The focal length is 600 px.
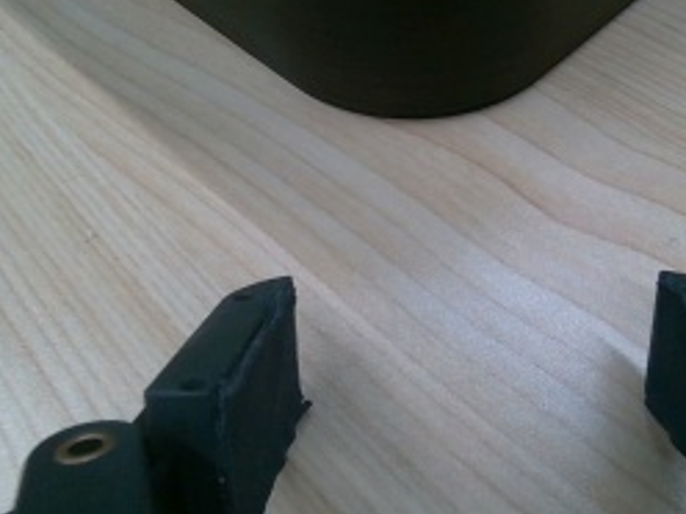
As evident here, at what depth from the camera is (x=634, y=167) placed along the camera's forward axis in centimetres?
12.6

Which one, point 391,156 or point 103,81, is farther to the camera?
point 103,81

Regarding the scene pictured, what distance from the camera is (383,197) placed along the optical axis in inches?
5.11

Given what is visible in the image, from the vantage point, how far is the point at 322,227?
0.418 feet

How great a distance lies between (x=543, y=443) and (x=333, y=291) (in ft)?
0.159

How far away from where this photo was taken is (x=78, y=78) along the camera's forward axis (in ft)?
0.529

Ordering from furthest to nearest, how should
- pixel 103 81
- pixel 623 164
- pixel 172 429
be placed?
pixel 103 81
pixel 623 164
pixel 172 429

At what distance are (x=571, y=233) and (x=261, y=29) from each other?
0.083 metres

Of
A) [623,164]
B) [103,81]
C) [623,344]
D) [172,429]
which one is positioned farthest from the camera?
[103,81]

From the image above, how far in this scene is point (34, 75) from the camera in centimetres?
16.3

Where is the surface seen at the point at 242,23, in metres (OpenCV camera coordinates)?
(-0.023, -0.055, 0.147)

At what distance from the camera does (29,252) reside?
133mm

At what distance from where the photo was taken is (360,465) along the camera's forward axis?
0.100 metres

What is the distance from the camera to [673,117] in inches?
5.21

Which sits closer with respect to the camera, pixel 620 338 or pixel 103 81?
pixel 620 338

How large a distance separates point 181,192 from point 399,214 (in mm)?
48

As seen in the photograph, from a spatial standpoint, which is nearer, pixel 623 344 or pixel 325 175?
pixel 623 344

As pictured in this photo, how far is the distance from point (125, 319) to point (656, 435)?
10.0 cm

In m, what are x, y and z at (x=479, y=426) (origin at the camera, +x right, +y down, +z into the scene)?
(0.024, 0.029, 0.101)

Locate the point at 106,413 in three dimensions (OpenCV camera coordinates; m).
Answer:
(-0.041, 0.028, 0.112)

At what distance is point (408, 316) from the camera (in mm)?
114

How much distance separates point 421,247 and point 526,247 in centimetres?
2.1

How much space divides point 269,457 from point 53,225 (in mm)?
85
